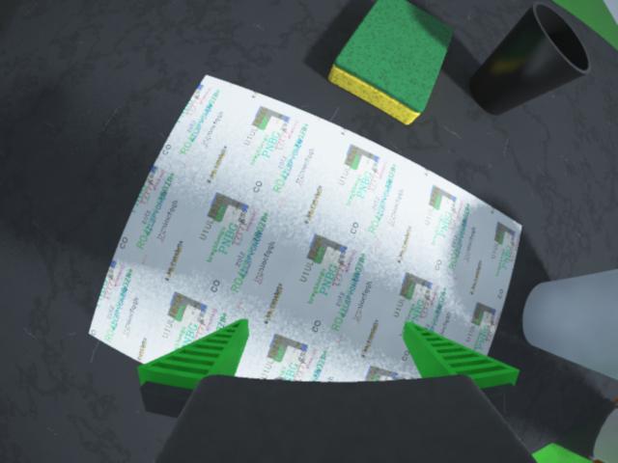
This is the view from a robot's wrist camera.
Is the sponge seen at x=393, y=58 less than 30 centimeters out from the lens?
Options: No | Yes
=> Yes
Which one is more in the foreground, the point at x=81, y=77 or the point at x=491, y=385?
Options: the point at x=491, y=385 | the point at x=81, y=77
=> the point at x=491, y=385
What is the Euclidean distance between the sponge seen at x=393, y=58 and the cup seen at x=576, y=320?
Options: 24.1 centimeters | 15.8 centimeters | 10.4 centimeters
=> 24.1 centimeters
